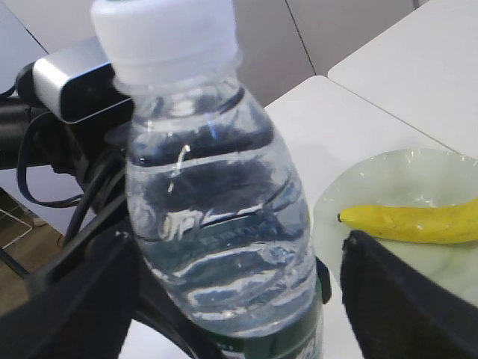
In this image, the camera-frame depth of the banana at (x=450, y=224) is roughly 0.41 m.
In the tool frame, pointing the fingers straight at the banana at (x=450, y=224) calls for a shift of 0.24 m right and 0.16 m down.
